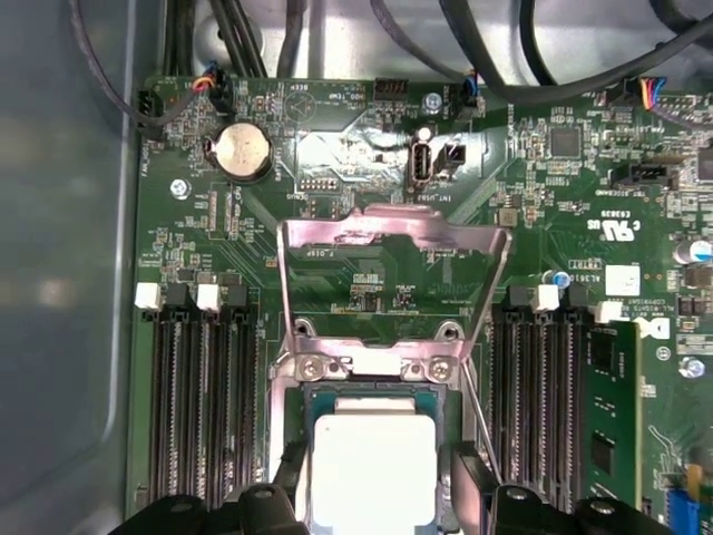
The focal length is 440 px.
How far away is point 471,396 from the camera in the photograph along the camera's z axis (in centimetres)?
14.9

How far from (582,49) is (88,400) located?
233mm

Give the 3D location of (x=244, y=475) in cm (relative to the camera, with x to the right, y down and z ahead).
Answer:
(-4.1, 7.4, 16.1)

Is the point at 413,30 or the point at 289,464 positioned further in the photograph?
the point at 413,30

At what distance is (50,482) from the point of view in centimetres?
12.5

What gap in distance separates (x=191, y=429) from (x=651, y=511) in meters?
0.172

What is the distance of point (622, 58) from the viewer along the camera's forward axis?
0.186 m

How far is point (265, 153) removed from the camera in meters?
0.163

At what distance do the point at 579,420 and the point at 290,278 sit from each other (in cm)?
11.9

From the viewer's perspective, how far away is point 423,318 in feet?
0.547

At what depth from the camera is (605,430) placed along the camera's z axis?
14.8 cm

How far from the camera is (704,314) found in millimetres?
169

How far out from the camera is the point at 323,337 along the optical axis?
16.4 cm

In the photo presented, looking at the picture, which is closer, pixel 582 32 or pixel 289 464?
pixel 289 464

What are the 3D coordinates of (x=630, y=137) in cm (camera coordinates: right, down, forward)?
(10.8, -5.3, 17.1)

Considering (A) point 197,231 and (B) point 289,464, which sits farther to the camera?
(A) point 197,231

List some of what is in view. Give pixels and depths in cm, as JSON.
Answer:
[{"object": "cpu", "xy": [373, 474], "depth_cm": 15.1}, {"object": "coin battery", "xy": [243, 151], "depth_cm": 16.3}]

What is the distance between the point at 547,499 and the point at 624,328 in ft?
0.230
